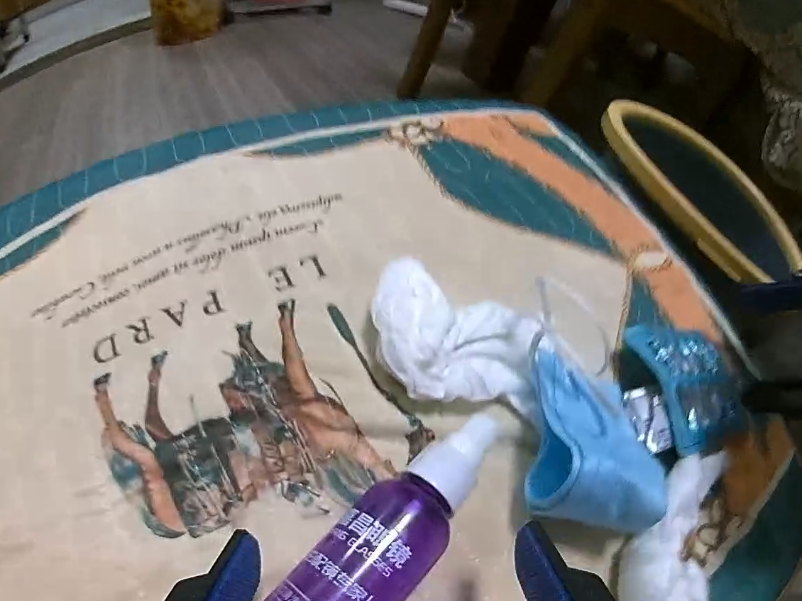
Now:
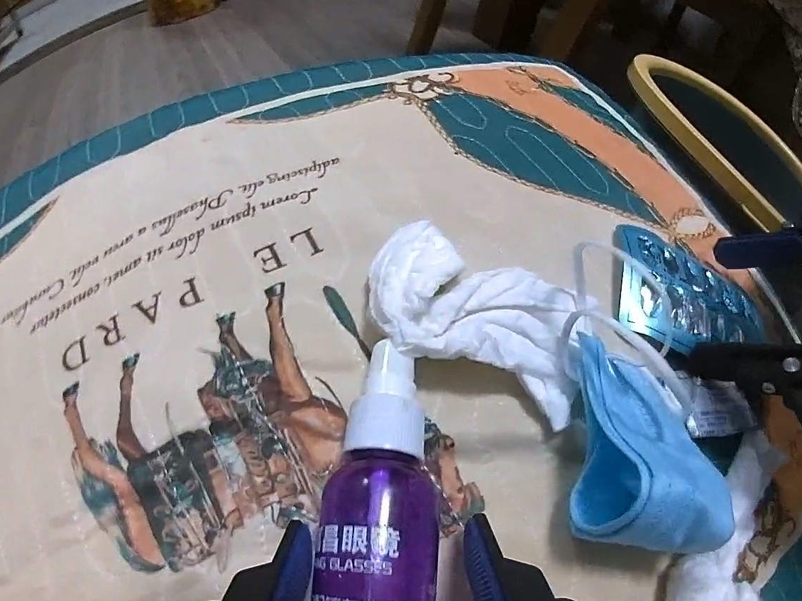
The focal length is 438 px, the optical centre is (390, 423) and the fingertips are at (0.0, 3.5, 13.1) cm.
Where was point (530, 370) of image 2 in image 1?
[510, 392]
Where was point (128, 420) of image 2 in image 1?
[156, 407]
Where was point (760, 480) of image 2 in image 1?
[707, 479]
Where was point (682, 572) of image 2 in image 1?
[632, 550]
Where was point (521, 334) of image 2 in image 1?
[497, 360]
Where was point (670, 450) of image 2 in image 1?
[609, 442]
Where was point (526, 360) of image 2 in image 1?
[506, 385]
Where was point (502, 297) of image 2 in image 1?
[481, 329]
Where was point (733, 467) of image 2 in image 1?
[679, 465]
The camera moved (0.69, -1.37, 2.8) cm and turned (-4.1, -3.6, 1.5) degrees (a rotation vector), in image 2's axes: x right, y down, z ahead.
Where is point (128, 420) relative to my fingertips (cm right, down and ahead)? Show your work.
Match in image 1: (156, 407)
Lens distortion: too large to triangulate
Depth ≈ 12.8 cm
Right of the camera ≈ -8.8 cm
Down from the camera ≈ -0.1 cm
From the fingertips = (right, down, depth) - fingertips = (-8.8, -0.1, 12.8) - (0.0, 3.5, 13.1) = (-8.8, -3.6, -0.3) cm
Would the fingertips close on that exact spot? no
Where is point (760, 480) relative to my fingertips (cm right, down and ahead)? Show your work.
Match in image 1: (707, 479)
Lens distortion: too large to triangulate
Depth ≈ 12.8 cm
Right of the camera ≈ 14.9 cm
Down from the camera ≈ 2.3 cm
From the fingertips = (right, down, depth) - fingertips = (14.9, 2.3, 12.8) - (0.0, 3.5, 13.1) = (14.9, -1.2, -0.3) cm
Would the fingertips close on that exact spot? no
